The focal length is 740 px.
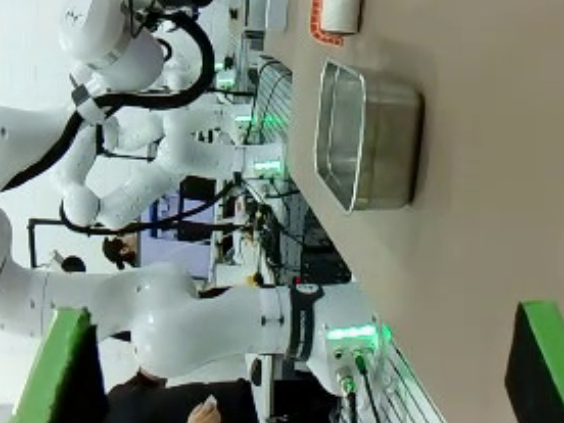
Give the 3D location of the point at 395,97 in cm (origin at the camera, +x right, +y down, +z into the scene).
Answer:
(9.5, -9.5, 61.0)

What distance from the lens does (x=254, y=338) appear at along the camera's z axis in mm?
1142

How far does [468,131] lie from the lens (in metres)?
0.533

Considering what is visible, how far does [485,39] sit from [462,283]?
17.9 centimetres

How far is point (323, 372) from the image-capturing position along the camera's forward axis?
3.894ft

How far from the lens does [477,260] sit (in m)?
0.516

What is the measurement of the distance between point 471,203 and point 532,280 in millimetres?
108

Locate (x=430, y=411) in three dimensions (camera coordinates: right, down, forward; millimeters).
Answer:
(198, 276, 976)

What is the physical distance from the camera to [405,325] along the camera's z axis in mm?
659

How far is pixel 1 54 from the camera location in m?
4.608

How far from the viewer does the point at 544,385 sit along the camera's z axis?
0.375ft

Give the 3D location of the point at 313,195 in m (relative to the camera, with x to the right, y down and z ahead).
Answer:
(0.045, -0.023, 1.058)

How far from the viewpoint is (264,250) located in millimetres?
2413

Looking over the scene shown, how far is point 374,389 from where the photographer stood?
3.873ft

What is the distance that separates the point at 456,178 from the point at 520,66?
0.404ft
